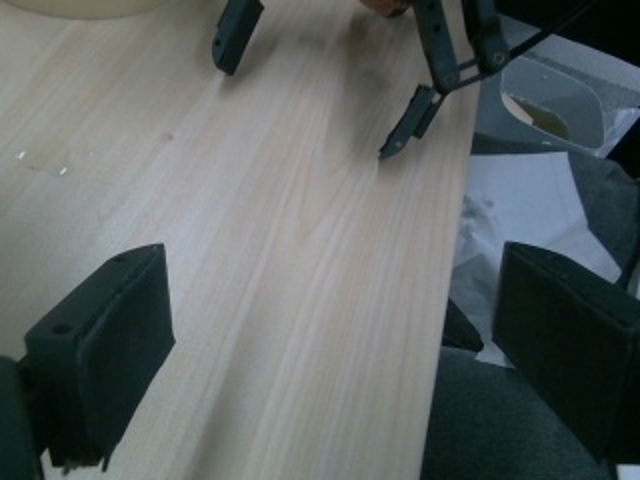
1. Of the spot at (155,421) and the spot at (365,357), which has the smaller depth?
I'd say the spot at (155,421).
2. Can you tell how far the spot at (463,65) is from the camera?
Its depth is about 207 millimeters.
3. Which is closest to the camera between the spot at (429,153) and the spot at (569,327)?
The spot at (569,327) sits closer.
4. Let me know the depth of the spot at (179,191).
Somewhere near 195 millimeters.
